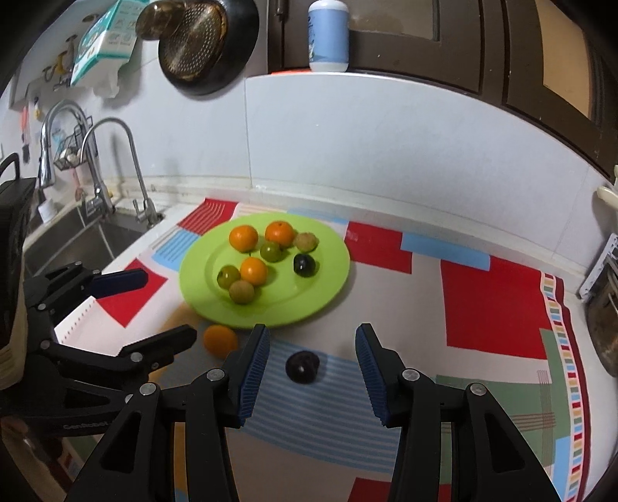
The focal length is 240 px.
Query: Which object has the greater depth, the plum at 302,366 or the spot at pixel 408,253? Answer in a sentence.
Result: Of the plum at 302,366 and the spot at pixel 408,253, the one with the larger depth is the spot at pixel 408,253.
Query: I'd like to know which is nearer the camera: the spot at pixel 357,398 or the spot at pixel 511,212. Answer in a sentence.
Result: Measured from the camera, the closer of the spot at pixel 357,398 and the spot at pixel 511,212 is the spot at pixel 357,398.
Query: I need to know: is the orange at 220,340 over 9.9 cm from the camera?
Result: Yes
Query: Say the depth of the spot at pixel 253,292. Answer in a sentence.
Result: The distance between the camera and the spot at pixel 253,292 comes out to 24.7 cm.
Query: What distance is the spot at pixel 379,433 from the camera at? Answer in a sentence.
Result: The camera is separated from the spot at pixel 379,433 by 15.3 cm.
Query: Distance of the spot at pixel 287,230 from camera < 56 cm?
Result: Yes
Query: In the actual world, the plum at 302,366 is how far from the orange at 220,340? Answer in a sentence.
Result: A string stretched from the plum at 302,366 to the orange at 220,340 would measure 7.6 cm.
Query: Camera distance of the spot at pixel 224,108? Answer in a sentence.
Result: The picture puts the spot at pixel 224,108 at a depth of 31.9 cm.
